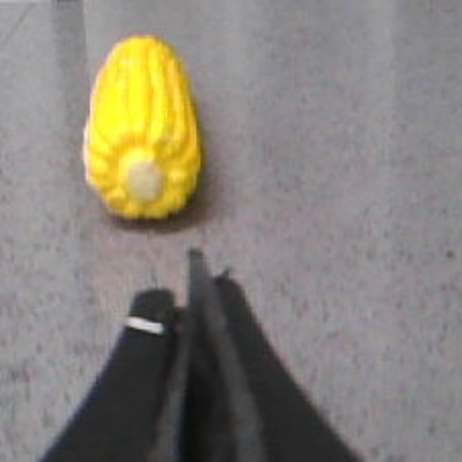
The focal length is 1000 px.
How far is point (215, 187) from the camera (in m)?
0.452
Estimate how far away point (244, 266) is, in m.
0.384
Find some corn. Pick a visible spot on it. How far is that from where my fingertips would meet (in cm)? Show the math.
Where the fingertips would meet: at (199, 362), depth ≈ 11.7 cm
Corn: at (142, 129), depth ≈ 40.4 cm
Forward = object depth − fingertip depth = 40.4 − 11.7 = 28.7 cm
Right of the fingertips ≈ -1.6 cm
Down from the fingertips ≈ -1.5 cm
Distance = √(forward² + right² + down²) = √(28.7² + (-1.6)² + (-1.5)²) = 28.8 cm
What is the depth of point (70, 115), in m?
0.548
